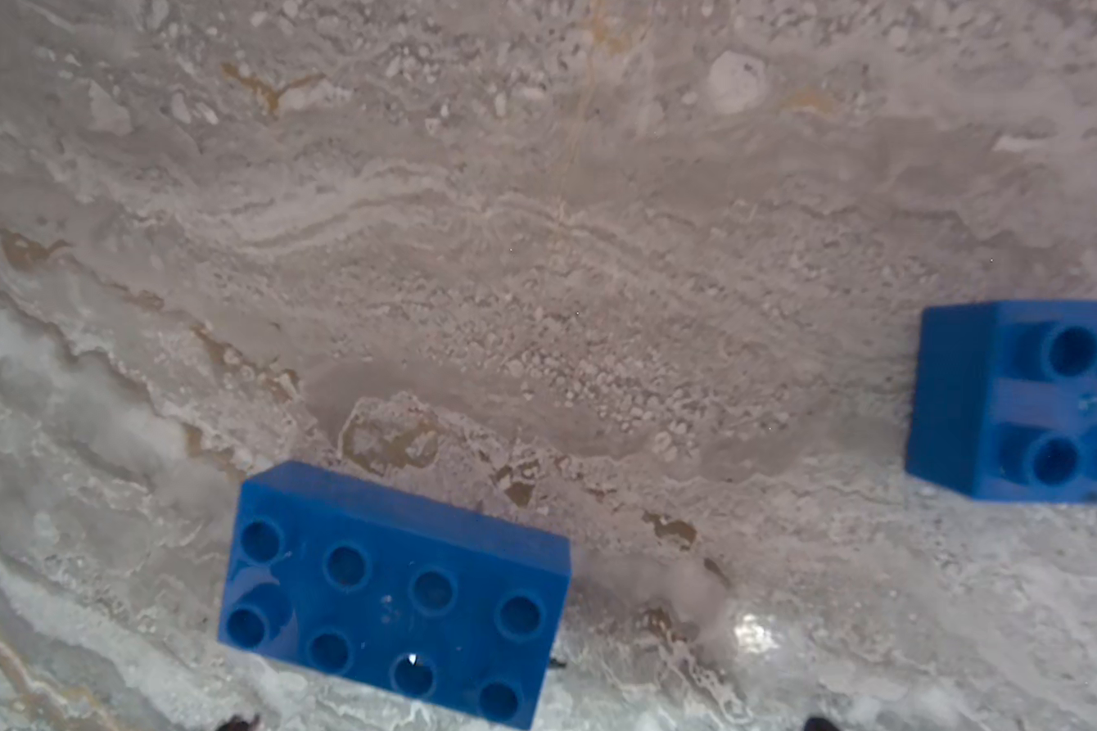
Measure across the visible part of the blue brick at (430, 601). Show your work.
Physical size ≈ 6.1 cm
Opposite edges: (231, 544), (554, 637)
Size in pixels = sqrt((554 - 231)^2 + (637 - 544)^2) = 336 px
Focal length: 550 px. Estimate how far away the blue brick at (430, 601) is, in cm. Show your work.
Depth = focal length * physical size / size in pixels = 550 * 6.1 / 336 = 10.0 cm
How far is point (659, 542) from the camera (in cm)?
11.9
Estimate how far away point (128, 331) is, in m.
0.12
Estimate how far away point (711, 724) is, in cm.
12.4
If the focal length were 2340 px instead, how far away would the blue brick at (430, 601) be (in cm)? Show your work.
Depth = focal length * physical size / size in pixels = 2340 * 6.1 / 336 = 42.5 cm
